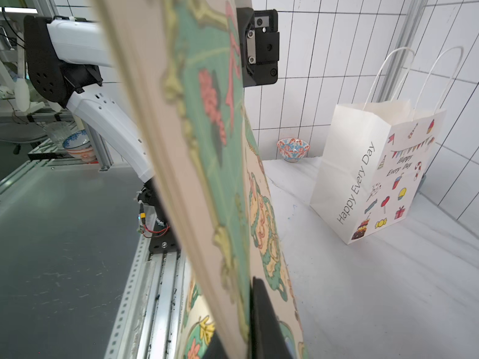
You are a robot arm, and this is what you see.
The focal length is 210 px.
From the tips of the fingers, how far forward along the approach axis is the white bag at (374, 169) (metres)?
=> 0.289
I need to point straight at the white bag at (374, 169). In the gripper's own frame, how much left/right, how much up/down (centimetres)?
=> right: 23.7 / down: 7.7
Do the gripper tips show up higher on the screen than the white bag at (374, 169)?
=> no
